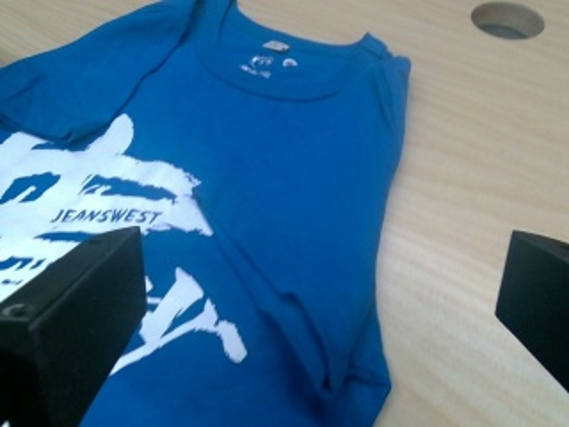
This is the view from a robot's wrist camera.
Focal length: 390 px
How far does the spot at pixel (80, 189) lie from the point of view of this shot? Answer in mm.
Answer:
203
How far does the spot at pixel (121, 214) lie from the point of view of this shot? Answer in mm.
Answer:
193
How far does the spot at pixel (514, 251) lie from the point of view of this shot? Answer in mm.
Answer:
89
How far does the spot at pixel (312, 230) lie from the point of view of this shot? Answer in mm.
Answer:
182
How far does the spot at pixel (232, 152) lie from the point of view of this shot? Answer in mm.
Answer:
213
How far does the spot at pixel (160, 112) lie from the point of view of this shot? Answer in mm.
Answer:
233
